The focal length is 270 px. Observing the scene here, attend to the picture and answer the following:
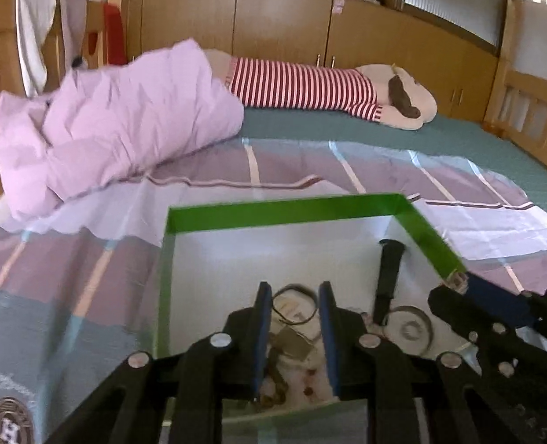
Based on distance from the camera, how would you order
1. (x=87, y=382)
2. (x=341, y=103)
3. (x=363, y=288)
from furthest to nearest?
(x=341, y=103) → (x=363, y=288) → (x=87, y=382)

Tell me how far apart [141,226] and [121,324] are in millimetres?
154

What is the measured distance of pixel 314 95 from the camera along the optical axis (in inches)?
32.31

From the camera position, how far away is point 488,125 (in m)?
1.090

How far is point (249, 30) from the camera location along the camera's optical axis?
2.828ft

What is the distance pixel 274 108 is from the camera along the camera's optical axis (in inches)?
32.72

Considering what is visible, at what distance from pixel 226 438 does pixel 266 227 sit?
0.712 ft

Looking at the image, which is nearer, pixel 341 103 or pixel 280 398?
pixel 280 398

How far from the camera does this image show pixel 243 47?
902 millimetres

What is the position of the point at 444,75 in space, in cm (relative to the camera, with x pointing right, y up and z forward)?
(84.5, 74.5, 101.1)

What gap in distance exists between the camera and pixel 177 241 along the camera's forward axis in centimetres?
27.0

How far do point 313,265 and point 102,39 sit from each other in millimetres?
1010

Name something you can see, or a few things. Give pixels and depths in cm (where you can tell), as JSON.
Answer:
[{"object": "striped purple-and-grey bedsheet", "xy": [51, 276]}, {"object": "white floor", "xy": [278, 251], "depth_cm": 30.7}]

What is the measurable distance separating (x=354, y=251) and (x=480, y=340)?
23.5 centimetres

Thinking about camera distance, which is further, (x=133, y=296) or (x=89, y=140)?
(x=89, y=140)

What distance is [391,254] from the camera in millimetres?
288

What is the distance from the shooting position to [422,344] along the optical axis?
0.717 ft

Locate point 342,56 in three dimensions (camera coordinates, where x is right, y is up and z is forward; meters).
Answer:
(0.279, 0.696, 0.959)
